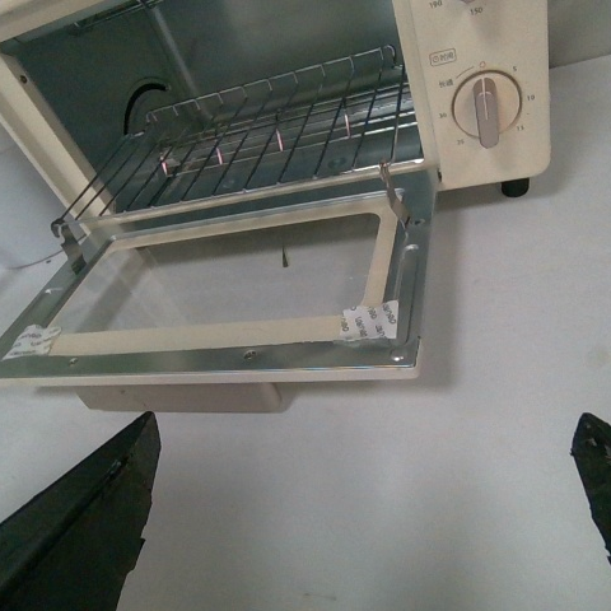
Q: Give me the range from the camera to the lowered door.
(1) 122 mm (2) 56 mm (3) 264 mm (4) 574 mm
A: (3) 264 mm
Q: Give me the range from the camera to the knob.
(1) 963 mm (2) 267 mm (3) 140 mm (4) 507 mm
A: (2) 267 mm
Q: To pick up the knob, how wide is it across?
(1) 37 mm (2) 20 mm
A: (1) 37 mm
